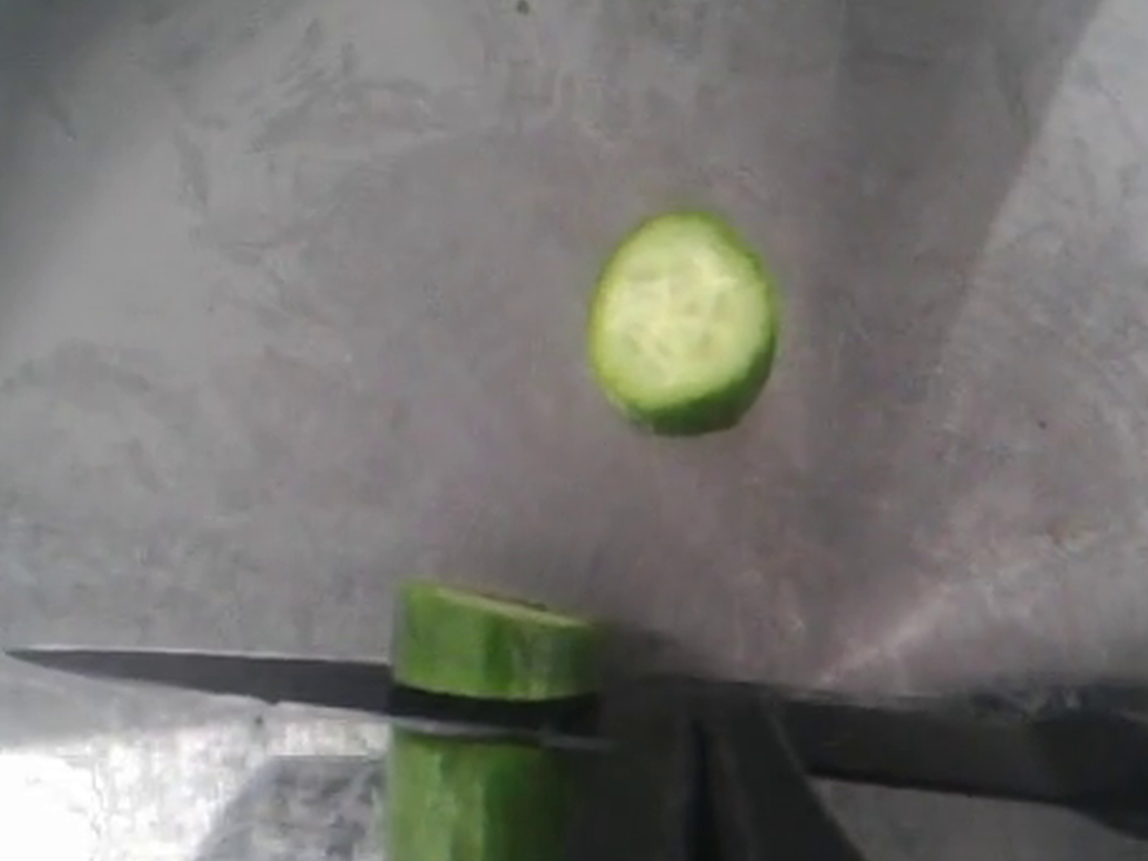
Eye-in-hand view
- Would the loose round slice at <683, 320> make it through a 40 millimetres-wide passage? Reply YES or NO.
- YES
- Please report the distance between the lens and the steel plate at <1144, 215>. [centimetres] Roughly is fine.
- About 15 centimetres.
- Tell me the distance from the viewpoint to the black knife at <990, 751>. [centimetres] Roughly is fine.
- Roughly 14 centimetres.
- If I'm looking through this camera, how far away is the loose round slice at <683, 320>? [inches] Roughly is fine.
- About 5 inches.
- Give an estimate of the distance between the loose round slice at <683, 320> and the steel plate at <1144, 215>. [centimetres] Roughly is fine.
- The distance is about 6 centimetres.
